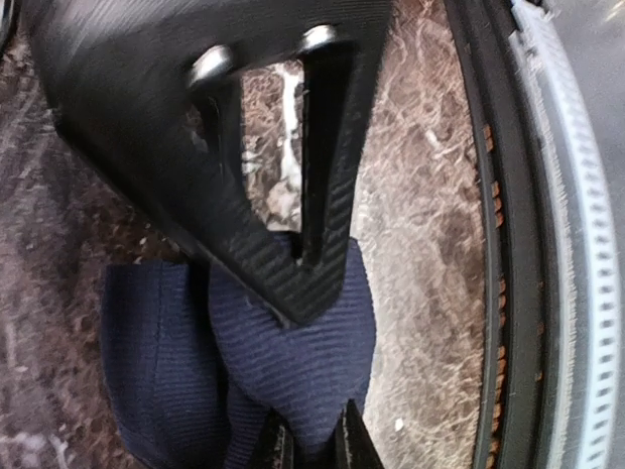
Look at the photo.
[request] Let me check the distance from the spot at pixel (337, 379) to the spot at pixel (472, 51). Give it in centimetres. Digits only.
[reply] 21
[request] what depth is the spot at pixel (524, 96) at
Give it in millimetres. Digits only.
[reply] 188
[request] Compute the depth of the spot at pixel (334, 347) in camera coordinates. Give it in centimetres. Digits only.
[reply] 9
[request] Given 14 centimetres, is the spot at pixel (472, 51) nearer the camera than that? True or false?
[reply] False.
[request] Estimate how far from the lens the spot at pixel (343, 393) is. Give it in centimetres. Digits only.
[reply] 8
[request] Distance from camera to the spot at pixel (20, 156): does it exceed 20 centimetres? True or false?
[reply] False.
